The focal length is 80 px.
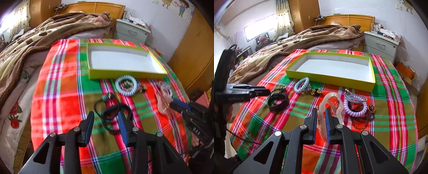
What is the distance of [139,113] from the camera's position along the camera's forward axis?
0.172 m

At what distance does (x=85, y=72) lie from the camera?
0.208m

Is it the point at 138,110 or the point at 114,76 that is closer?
the point at 138,110

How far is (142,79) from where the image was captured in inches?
9.28

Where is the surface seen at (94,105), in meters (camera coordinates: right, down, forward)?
(-0.023, 0.027, 0.164)

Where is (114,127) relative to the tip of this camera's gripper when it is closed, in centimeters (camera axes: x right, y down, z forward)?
(1.7, 3.4, 1.6)

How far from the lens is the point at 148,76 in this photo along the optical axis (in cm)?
22.9

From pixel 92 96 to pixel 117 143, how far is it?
109 millimetres

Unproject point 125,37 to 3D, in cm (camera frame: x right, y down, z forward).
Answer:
(22.6, -64.1, 79.1)

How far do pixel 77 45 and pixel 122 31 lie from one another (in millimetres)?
758

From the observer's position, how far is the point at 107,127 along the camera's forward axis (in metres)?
0.146

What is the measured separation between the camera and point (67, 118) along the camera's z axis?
0.452 ft

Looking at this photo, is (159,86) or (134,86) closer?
(134,86)

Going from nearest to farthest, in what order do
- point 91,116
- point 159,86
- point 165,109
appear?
1. point 91,116
2. point 165,109
3. point 159,86

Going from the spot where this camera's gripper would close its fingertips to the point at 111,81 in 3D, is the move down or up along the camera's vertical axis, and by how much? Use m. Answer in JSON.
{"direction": "up", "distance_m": 0.061}

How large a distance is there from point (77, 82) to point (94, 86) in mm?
42

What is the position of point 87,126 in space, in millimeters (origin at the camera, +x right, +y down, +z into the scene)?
(-20, 38, 83)

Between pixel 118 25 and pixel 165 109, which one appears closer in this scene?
pixel 165 109

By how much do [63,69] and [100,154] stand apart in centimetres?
22.0

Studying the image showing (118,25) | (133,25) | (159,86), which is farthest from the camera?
(118,25)

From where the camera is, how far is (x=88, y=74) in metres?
0.207

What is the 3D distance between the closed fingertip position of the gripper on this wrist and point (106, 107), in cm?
2.4

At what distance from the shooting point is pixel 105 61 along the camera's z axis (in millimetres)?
247

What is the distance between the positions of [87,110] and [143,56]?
338 millimetres

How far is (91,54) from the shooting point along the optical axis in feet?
0.848

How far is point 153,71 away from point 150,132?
231 mm

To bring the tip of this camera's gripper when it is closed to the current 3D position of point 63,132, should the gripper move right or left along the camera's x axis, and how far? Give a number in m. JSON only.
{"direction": "left", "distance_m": 0.077}
